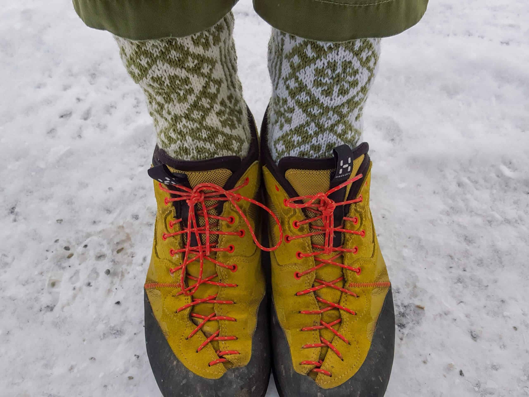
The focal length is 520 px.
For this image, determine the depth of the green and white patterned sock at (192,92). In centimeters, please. Maybe 40.2cm.
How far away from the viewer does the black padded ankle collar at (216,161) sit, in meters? It's roughly 0.438m from the lens.
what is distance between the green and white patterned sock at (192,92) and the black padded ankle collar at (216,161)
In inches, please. Straight line: 2.5in.
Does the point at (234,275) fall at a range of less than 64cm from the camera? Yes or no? Yes
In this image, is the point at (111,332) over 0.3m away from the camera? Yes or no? Yes
